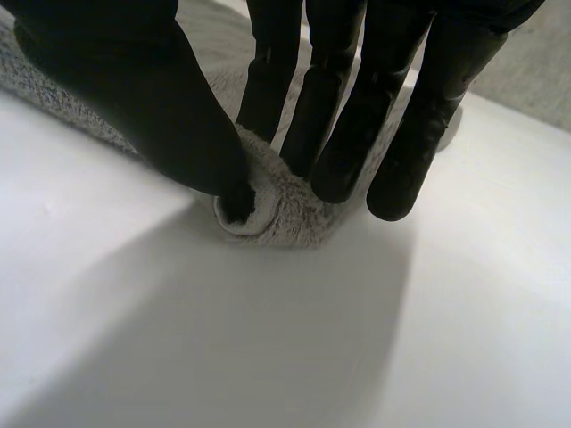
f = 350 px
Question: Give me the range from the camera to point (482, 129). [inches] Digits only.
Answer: 18.8

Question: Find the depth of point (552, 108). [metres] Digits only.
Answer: 0.567

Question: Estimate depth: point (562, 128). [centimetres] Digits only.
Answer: 57.4

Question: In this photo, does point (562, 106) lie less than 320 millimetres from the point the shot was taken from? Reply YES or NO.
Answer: NO.

